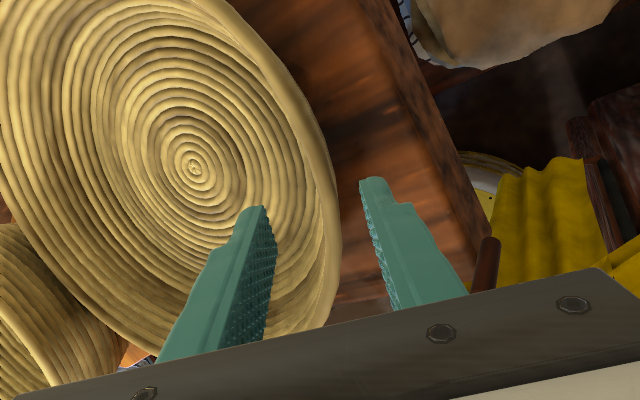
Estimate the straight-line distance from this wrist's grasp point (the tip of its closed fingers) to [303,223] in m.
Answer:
0.17

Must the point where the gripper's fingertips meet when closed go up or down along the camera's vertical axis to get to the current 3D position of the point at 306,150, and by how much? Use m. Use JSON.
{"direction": "up", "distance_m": 0.035}

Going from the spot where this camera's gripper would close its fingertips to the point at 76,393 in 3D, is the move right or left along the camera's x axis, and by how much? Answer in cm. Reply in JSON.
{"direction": "left", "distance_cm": 4.3}

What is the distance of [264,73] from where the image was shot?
220mm

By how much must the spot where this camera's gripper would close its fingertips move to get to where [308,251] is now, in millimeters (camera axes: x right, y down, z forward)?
(-9, 37, 167)

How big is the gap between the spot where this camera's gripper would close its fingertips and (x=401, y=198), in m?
0.14

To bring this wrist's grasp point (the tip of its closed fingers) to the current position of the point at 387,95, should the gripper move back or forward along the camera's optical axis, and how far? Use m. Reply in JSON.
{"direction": "forward", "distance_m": 0.097}

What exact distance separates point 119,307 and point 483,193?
859 millimetres

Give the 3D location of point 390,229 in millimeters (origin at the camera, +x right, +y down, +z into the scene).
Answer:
(22, 9, 127)

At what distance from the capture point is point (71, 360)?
411 millimetres

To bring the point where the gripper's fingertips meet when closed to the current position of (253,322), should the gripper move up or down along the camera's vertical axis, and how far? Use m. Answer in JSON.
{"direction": "down", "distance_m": 0.030}

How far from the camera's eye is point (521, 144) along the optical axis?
44.12 inches

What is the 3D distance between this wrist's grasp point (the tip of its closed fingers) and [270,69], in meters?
0.09

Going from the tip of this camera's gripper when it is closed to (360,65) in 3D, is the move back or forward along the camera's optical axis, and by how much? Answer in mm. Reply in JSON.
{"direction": "forward", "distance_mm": 96}

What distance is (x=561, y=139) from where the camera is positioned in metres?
1.07

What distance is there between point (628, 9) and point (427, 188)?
3.129 ft

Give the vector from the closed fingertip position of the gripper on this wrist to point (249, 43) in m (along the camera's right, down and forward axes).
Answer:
(-0.035, -0.089, 0.030)

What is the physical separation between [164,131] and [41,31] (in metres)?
0.12

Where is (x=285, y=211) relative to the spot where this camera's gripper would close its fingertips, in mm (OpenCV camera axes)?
(-28, 3, 170)

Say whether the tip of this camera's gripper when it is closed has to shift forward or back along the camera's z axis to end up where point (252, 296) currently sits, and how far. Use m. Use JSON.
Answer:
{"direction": "back", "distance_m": 0.054}
